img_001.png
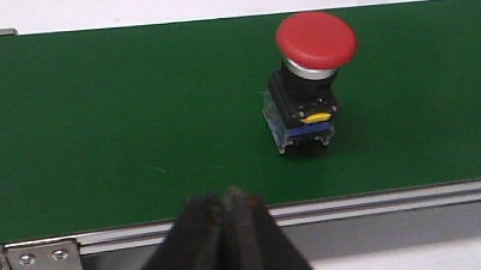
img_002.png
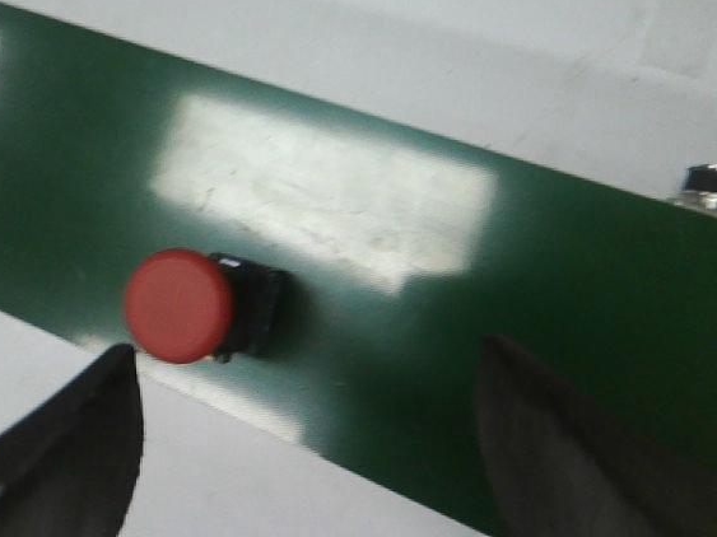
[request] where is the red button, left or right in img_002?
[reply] Left
